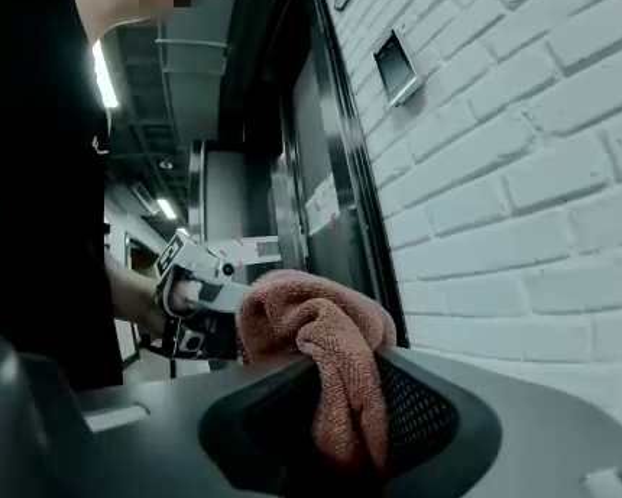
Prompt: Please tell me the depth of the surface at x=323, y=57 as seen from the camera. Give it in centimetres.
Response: about 50.8 cm

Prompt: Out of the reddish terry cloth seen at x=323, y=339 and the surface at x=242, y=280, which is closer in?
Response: the reddish terry cloth seen at x=323, y=339

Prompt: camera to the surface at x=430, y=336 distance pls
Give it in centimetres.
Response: about 32.8 cm

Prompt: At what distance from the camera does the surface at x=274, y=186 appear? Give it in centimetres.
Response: about 226.7 cm

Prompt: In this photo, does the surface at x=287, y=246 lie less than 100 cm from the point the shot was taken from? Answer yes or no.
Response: no

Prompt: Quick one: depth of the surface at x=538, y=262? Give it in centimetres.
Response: about 16.4 cm

